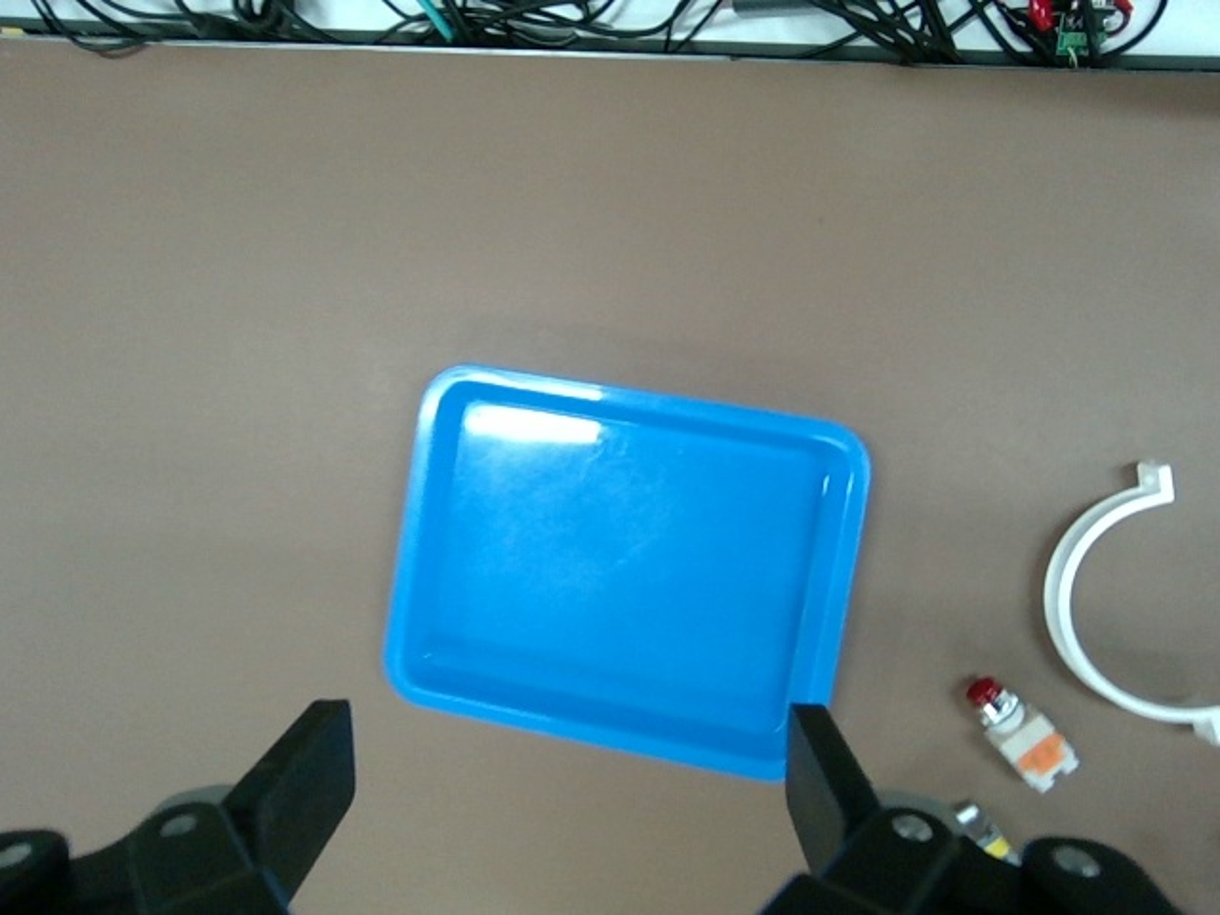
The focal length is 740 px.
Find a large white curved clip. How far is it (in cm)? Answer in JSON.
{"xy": [1154, 481], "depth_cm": 50.8}
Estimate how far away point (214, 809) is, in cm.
11.1
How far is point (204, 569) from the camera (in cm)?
60.8
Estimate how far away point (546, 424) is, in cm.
57.3
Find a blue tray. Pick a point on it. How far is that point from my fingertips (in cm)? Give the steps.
Where the fingertips would meet: at (569, 745), depth ≈ 16.4 cm
Blue tray: at (630, 561), depth ≈ 56.9 cm
Ahead = object depth - fingertip depth = 56.9 - 16.4 = 40.5 cm
Right of the fingertips ≈ 2.1 cm
Down from the fingertips ≈ 1.1 cm
Distance = sqrt(ahead^2 + right^2 + down^2) = sqrt(40.5^2 + 2.1^2 + 1.1^2) = 40.6 cm
